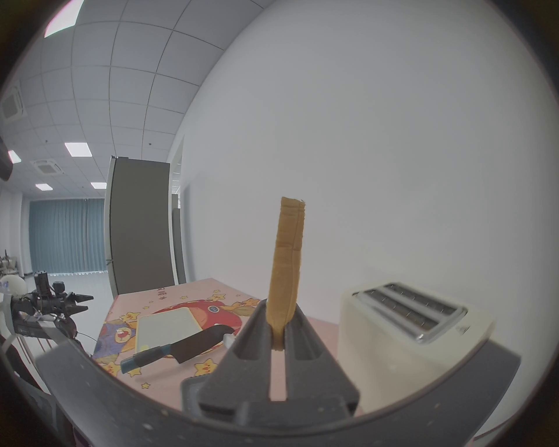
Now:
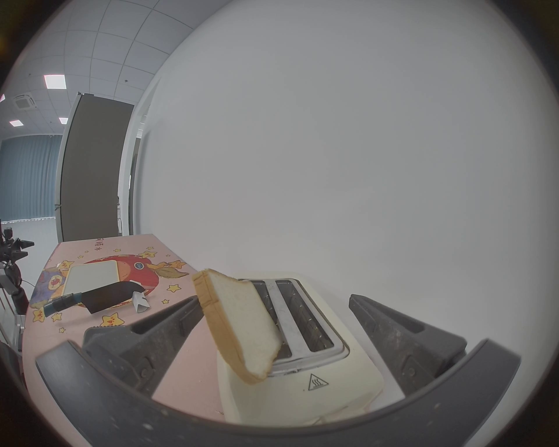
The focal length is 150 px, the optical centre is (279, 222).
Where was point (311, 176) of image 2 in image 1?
[380, 192]
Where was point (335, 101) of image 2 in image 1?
[377, 124]
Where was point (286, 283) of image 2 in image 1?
[393, 286]
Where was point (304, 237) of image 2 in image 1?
[388, 245]
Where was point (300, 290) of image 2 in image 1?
[406, 287]
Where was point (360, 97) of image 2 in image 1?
[395, 115]
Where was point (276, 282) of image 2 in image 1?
[385, 287]
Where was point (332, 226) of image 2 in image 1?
[409, 229]
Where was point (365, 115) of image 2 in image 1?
[405, 130]
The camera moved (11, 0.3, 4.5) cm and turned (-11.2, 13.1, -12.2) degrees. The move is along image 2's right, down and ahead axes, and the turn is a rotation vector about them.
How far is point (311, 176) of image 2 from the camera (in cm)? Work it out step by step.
In image 1: (380, 192)
Lens distortion: too large to triangulate
Depth by eye ≈ 28.1 cm
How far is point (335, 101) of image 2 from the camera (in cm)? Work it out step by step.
In image 1: (377, 124)
Lens distortion: too large to triangulate
Depth by eye ≈ 24.3 cm
